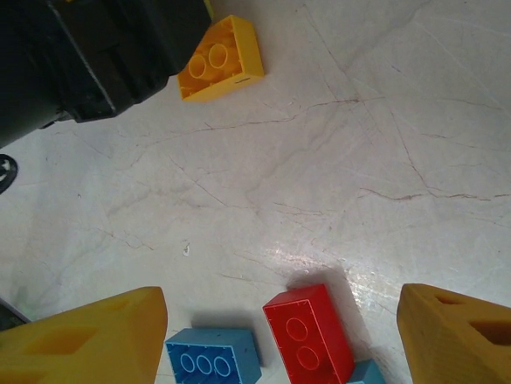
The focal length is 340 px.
I want to know the distance between the gripper fingertips and the red lego located at (301,316). Give it in cm. Answer in JSON.
Answer:
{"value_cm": 9.8}
I want to know the distance between the gripper fingertips and the yellow lego located at (225,62). Give it in cm. Answer in JSON.
Answer:
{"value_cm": 13.4}
I want to know the distance between the gripper fingertips and the blue lego located at (204,355). Give it in cm. Answer in JSON.
Answer:
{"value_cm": 16.0}
